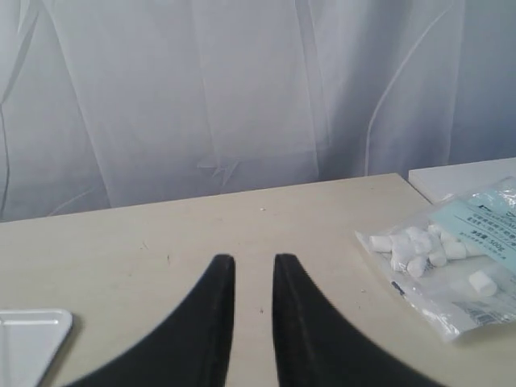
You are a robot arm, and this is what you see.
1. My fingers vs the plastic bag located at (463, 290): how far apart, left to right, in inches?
9.8 inches to the right or so.
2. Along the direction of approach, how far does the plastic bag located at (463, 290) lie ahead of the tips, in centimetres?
Approximately 29.7 centimetres.
